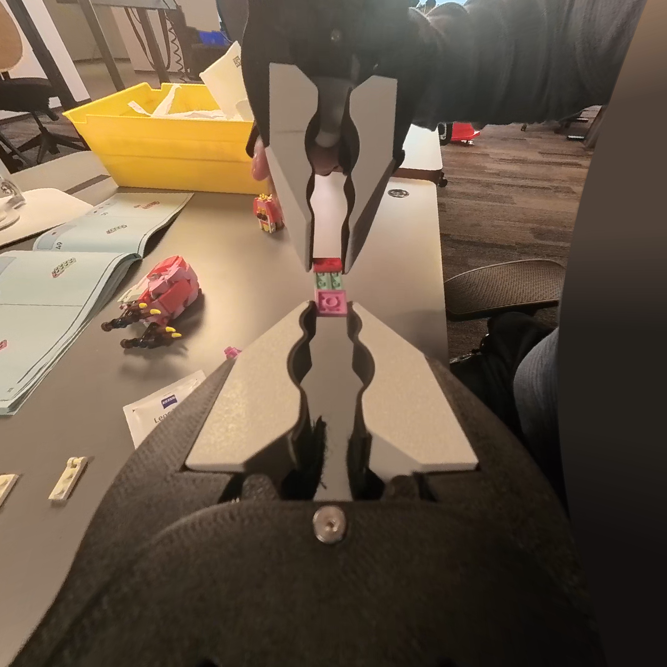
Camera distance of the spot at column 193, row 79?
276.0 cm
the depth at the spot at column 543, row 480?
6.1 cm
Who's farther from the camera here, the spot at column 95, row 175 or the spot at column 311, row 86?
the spot at column 95, row 175
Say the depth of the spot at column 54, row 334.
24.3 cm
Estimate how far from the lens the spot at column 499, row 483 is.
6.0 cm
